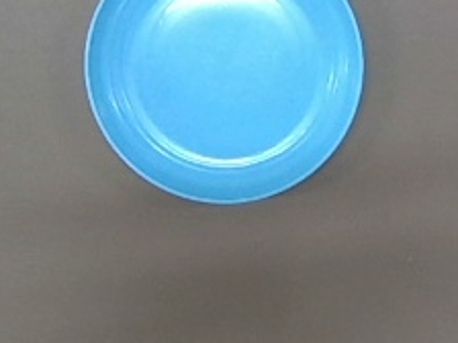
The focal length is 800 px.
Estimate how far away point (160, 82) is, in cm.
58.3
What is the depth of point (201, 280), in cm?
60.4
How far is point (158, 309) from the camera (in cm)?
60.5
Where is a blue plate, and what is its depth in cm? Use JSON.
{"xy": [221, 54], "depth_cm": 58.3}
